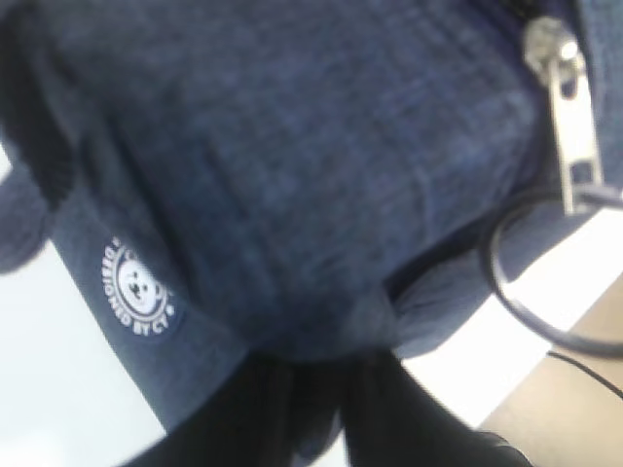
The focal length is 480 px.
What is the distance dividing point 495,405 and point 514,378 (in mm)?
16

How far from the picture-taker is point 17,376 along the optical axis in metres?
0.20

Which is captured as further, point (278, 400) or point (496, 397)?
point (496, 397)

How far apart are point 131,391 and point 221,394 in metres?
0.15

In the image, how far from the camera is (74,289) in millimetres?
217

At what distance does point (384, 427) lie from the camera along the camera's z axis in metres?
0.07

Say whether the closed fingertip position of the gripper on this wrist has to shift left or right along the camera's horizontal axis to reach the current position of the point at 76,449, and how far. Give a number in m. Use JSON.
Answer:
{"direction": "left", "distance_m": 0.096}

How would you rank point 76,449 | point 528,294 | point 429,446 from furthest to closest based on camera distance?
point 528,294
point 76,449
point 429,446

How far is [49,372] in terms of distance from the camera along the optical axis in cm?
20.3

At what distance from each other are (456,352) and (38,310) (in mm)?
192

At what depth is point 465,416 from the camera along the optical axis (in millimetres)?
223

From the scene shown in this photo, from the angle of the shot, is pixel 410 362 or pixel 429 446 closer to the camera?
pixel 429 446

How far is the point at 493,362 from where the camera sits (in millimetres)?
234

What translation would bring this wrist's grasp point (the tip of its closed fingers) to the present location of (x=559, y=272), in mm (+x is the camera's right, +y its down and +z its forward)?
(130, -3, 137)

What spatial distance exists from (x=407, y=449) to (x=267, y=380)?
28 mm

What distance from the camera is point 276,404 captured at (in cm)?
7.7

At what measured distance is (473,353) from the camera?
23.4 centimetres

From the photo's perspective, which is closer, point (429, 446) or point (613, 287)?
point (429, 446)

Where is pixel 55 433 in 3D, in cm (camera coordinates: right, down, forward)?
(-10.3, 8.7, 19.5)

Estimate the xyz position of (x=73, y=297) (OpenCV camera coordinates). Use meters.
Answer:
(-0.106, 0.035, 0.216)

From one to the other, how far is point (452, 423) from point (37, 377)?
0.19 metres

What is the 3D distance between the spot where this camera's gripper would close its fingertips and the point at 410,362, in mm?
121

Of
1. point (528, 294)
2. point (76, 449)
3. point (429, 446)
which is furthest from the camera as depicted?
point (528, 294)

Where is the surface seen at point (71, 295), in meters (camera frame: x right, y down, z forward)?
(-0.107, 0.034, 0.216)

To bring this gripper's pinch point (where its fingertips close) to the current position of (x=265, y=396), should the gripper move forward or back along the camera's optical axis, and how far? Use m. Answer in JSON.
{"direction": "back", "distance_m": 0.042}

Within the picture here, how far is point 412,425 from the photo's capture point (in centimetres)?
7.1
